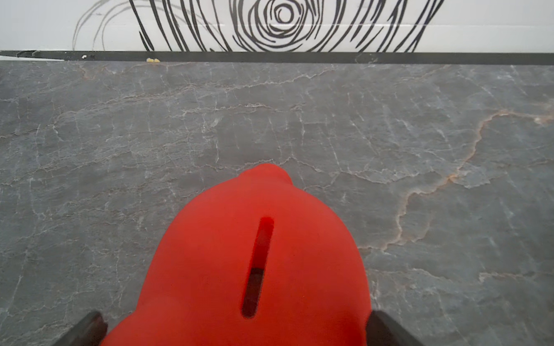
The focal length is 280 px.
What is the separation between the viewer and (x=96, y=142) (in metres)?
0.230

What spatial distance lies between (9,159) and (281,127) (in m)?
0.247

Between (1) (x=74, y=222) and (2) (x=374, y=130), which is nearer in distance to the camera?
(1) (x=74, y=222)

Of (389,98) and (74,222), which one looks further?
(389,98)

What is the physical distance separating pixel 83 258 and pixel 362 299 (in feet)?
0.618

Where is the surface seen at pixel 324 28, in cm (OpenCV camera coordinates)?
(4.9, -14.6, 30.6)

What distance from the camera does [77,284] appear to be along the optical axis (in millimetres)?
178

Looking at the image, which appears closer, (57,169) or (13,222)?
(13,222)

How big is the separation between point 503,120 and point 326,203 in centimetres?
16.7

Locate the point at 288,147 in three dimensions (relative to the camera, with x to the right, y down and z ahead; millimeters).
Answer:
(8, -20, 238)

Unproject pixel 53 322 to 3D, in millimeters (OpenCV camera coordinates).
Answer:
(-148, 93, 167)

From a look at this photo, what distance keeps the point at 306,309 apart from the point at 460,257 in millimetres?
156

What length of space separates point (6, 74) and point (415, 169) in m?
0.415

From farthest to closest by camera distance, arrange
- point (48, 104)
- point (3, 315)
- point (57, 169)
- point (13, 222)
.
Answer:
point (48, 104), point (57, 169), point (13, 222), point (3, 315)

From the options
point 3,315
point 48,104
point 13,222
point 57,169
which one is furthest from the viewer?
point 48,104

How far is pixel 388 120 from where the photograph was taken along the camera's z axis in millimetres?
255

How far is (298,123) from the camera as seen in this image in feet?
0.818

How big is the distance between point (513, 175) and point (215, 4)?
0.965 ft

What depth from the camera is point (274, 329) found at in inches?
3.52

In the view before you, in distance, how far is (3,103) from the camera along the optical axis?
0.801 ft

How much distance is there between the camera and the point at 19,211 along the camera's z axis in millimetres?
197

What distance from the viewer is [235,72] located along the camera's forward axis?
27.4cm

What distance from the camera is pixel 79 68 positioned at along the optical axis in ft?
0.881
